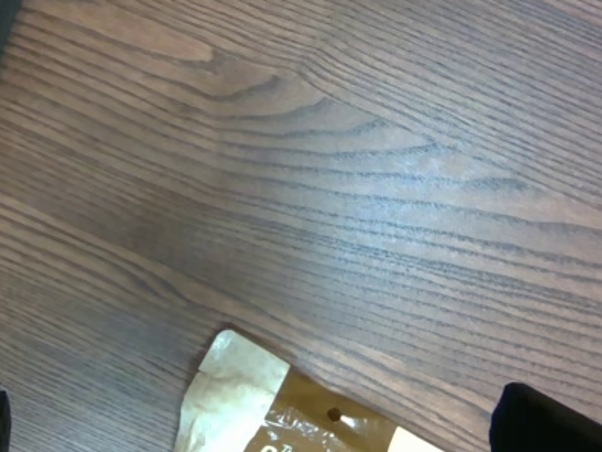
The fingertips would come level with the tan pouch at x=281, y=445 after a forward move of 5 inches.
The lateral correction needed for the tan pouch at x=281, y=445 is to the right.
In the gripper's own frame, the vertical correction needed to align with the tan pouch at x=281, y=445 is 6 inches down.
